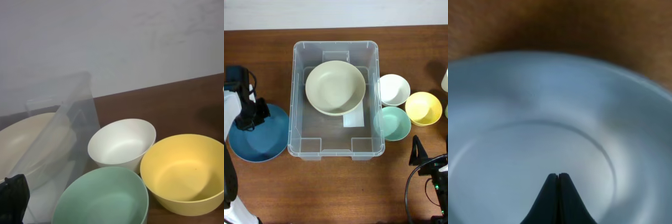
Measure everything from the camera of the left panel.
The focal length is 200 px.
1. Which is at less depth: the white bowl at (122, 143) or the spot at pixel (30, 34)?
the white bowl at (122, 143)
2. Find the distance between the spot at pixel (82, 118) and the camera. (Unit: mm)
approximately 389 millimeters
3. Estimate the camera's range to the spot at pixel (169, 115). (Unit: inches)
approximately 17.8 inches
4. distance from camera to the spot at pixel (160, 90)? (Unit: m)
approximately 0.577 meters
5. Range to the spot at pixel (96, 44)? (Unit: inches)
approximately 22.6 inches
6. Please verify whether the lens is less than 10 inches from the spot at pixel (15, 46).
no
